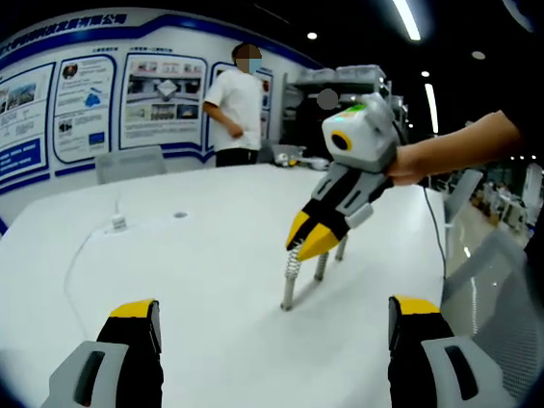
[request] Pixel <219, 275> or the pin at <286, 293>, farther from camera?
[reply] pixel <219, 275>
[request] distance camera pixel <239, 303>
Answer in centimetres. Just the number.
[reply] 25.8
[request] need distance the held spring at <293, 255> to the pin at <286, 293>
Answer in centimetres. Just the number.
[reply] 5.7
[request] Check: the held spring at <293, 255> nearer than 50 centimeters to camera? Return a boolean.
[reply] True
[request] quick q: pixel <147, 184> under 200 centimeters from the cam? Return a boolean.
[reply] True
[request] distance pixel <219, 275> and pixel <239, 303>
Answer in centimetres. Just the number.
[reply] 7.0
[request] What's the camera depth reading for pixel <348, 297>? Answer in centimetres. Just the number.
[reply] 27.7
